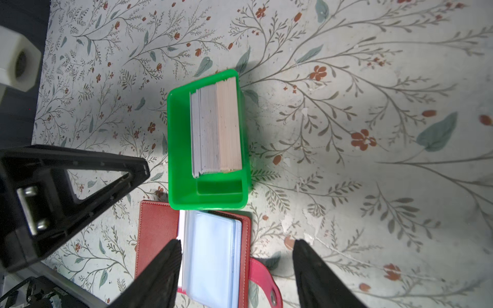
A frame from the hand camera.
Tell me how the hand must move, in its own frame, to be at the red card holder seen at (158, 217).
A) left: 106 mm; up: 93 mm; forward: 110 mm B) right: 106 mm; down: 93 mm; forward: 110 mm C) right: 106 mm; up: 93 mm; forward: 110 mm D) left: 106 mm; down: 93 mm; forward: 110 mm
D

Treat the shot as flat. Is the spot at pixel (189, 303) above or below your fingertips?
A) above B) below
B

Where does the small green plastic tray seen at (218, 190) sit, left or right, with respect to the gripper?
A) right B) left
B

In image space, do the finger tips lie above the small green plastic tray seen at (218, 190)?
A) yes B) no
B

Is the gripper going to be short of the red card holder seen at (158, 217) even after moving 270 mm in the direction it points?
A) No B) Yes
A

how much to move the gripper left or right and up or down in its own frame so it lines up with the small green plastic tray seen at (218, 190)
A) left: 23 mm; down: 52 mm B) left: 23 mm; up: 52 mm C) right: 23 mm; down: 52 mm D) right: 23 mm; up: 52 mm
A

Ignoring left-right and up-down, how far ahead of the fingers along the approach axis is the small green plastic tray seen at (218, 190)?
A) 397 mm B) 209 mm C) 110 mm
C

